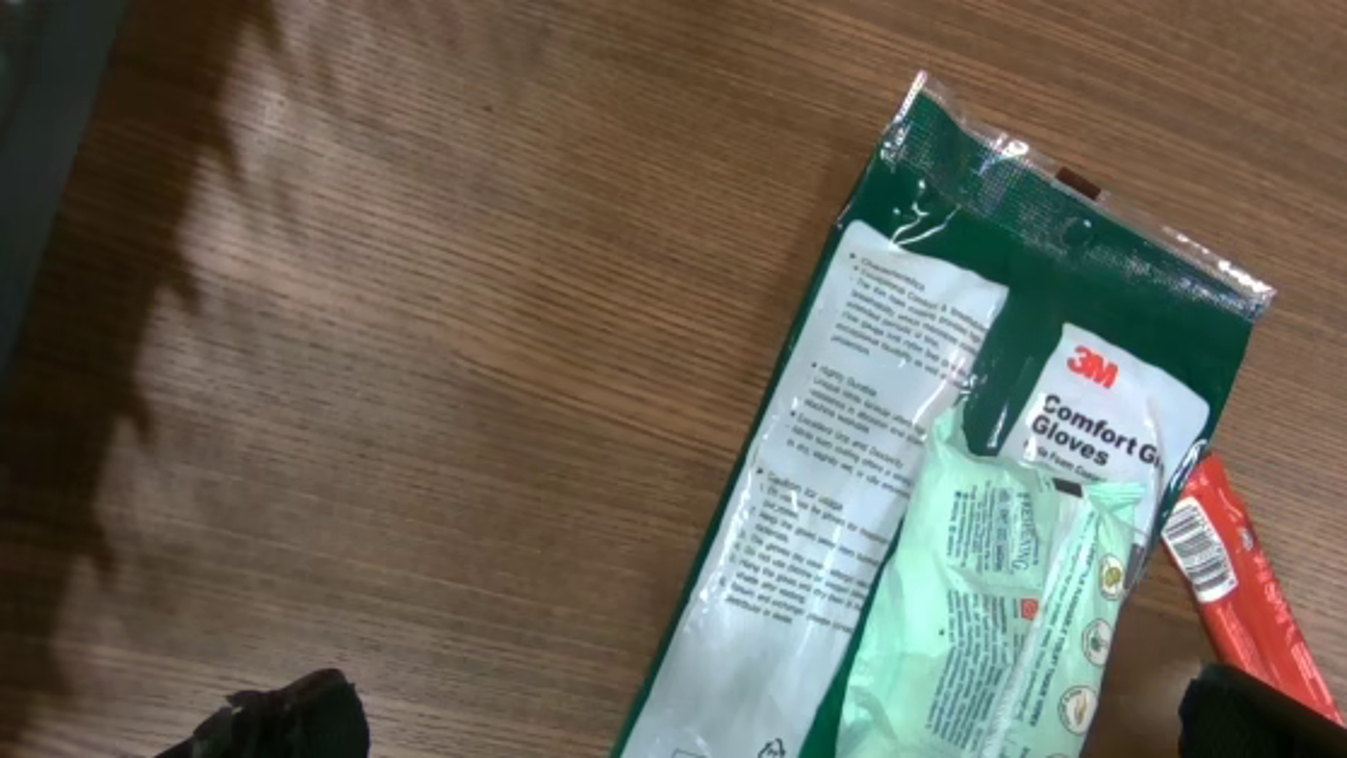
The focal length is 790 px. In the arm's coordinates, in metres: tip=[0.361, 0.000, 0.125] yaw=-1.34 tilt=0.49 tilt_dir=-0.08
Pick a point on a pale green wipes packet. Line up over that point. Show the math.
Pale green wipes packet: pixel (983, 648)
Where the gripper would land: (698, 562)
Error right in the image ≈ 0.071 m
Error up in the image ≈ -0.019 m
Image right, in the arm's axes = (cos(yaw), sin(yaw)) = (cos(-1.34), sin(-1.34)) = (0.229, -0.973)
Image up, in the arm's axes = (-sin(yaw), cos(yaw)) = (0.973, 0.229)
Move = error right · image right + error up · image up = 0.071 · (0.229, -0.973) + (-0.019) · (0.973, 0.229) = (-0.002, -0.073) m
Goal = tip + move = (0.361, 0.000) + (-0.002, -0.073) = (0.359, -0.073) m
Length of the move = √((-0.002)² + (-0.073)²) = 0.073 m
Lined up before moving (within 0.02 m)? 0.073 ≥ 0.02, so no
